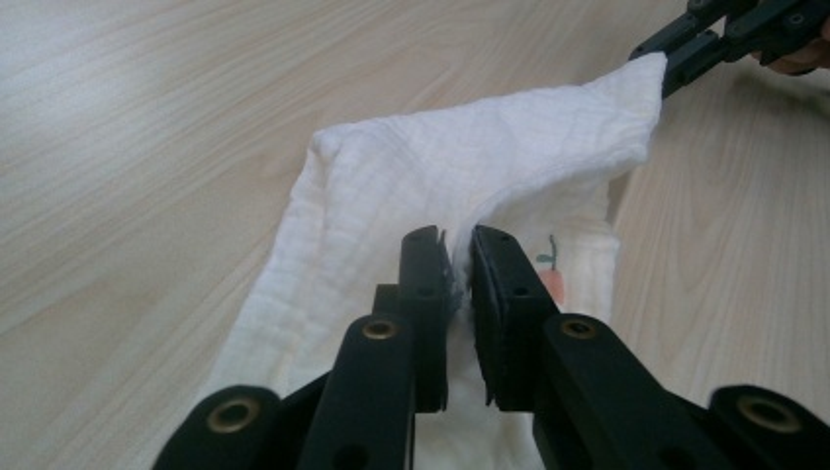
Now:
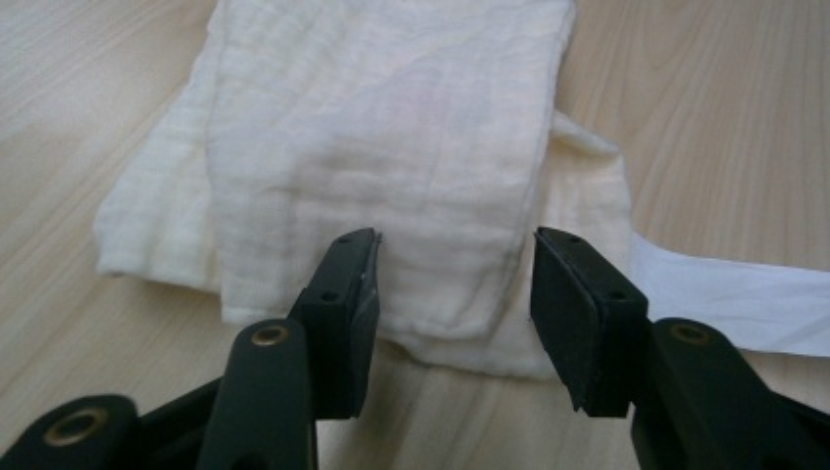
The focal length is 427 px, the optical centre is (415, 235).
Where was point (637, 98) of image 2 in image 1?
[672, 319]
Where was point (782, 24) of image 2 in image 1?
[788, 254]
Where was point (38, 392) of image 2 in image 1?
out of view
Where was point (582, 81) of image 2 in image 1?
[625, 294]
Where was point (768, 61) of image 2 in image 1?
[779, 292]
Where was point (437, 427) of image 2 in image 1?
out of view
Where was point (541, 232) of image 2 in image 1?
on the gripper
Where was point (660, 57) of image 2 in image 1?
[691, 276]
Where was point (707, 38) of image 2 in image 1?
[729, 260]
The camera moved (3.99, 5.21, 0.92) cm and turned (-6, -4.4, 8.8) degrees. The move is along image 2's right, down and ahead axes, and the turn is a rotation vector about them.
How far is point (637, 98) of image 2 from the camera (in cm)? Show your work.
Same point in image 1: (672, 319)
Lens distortion: small
Without the rotation = (672, 319) rotated by (6, 4.4, -8.8) degrees = (723, 232)
Parallax in y = 232 - 98 = 134 px
Pixels from centre = 232 - 235 = -3 px
Depth = (focal length * move down - pixels from centre * move ahead) / parallax = (427 * 5.21 - (-3) * 0.92) / 134 = (2224.67 - (-2.76)) / 134 = 2227.43 / 134 = 16.6 cm
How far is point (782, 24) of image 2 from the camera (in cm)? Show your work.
Same point in image 1: (788, 254)
Lens distortion: small
Without the rotation = (788, 254) rotated by (6, 4.4, -8.8) degrees = (848, 144)
Parallax in y = 144 - 24 = 120 px
Pixels from centre = 144 - 235 = -91 px
Depth = (focal length * move down - pixels from centre * move ahead) / parallax = (427 * 5.21 - (-91) * 0.92) / 120 = (2224.67 - (-83.72)) / 120 = 2308.39 / 120 = 19.2 cm
